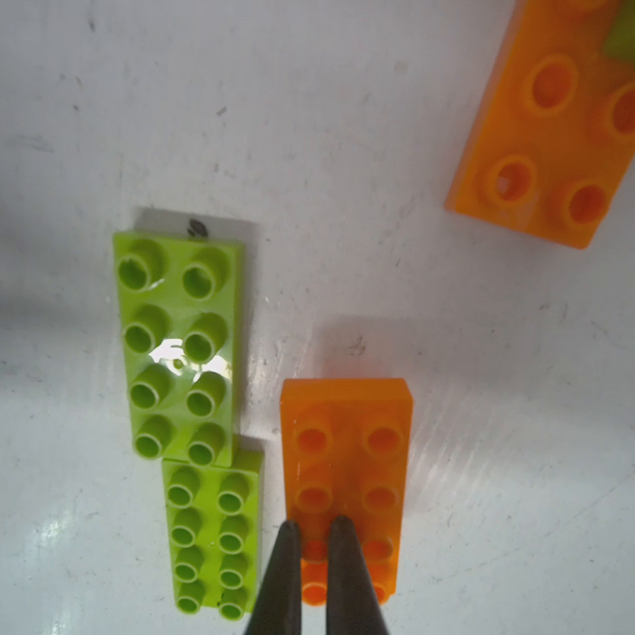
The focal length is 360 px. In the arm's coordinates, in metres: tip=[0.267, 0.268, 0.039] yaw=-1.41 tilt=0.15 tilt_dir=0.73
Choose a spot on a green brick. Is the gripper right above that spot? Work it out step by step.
Green brick: pixel (214, 528)
Where the gripper would land: (298, 530)
Error right in the image ≈ -0.028 m
Error up in the image ≈ -0.018 m
Image right, in the arm's axes = (cos(yaw), sin(yaw)) = (cos(-1.41), sin(-1.41)) = (0.160, -0.987)
Image up, in the arm's axes = (-sin(yaw), cos(yaw)) = (0.987, 0.160)
Move = error right × image right + error up × image up = -0.028 × (0.160, -0.987) + (-0.018) × (0.987, 0.160) = (-0.022, 0.025) m
Goal = tip + move = (0.267, 0.268) + (-0.022, 0.025) = (0.245, 0.293) m
Length of the move = √((-0.022)² + 0.025²) = 0.033 m
Lined up (within 0.02 m)? 0.033 ≥ 0.02, so no
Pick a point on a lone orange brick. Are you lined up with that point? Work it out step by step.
Lone orange brick: pixel (348, 455)
Where the gripper would land: (298, 530)
Error right in the image ≈ 0.011 m
Error up in the image ≈ 0.024 m
Image right, in the arm's axes = (cos(yaw), sin(yaw)) = (cos(-1.41), sin(-1.41)) = (0.160, -0.987)
Image up, in the arm's axes = (-sin(yaw), cos(yaw)) = (0.987, 0.160)
Move = error right × image right + error up × image up = 0.011 × (0.160, -0.987) + 0.024 × (0.987, 0.160) = (0.025, -0.007) m
Goal = tip + move = (0.267, 0.268) + (0.025, -0.007) = (0.292, 0.261) m
Length of the move = √(0.025² + (-0.007)²) = 0.026 m
Lined up (within 0.02 m)? 0.026 ≥ 0.02, so no
